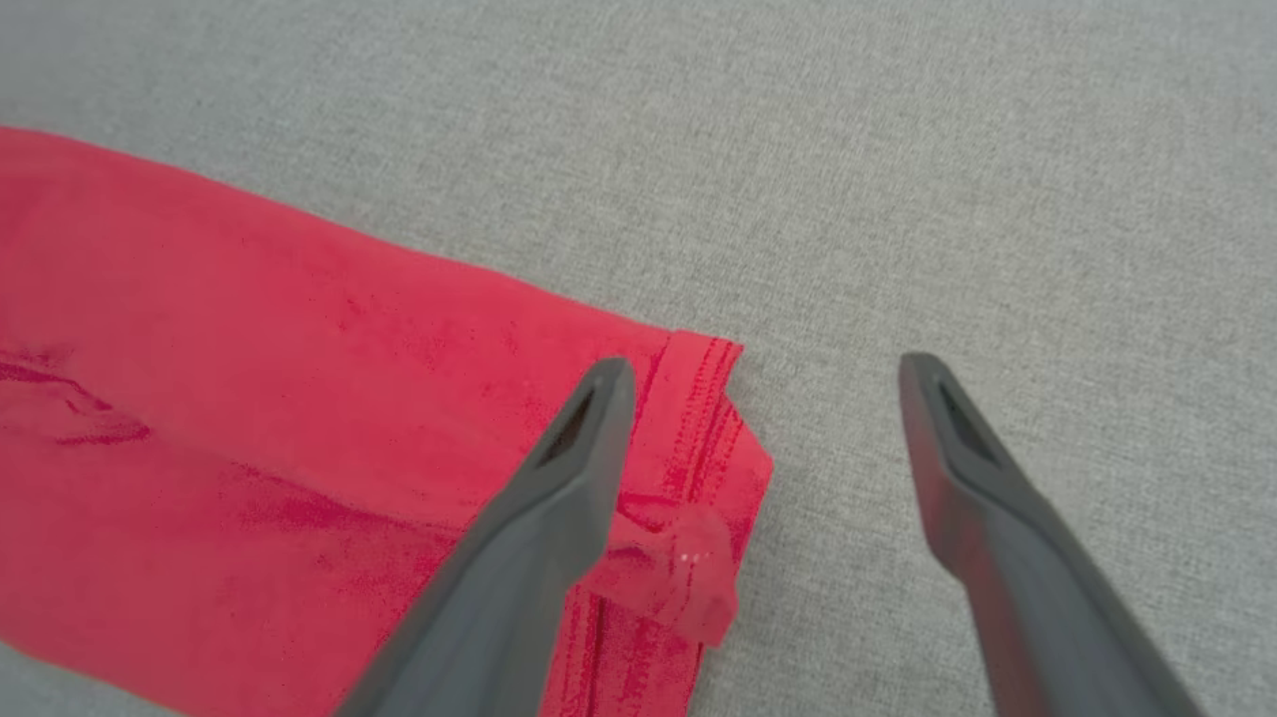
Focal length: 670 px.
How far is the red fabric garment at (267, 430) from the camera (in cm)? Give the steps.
Physical size ≈ 14.2 cm
Edge pixels: (175, 709), (336, 226)
Size in pixels = √((336 - 175)² + (709 - 226)²) = 509 px
Distance = focal length · physical size / size in pixels = 670 · 14.2 / 509 = 18.7 cm
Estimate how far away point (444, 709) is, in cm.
5.9
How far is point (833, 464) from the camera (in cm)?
19.9
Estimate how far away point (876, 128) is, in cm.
24.8
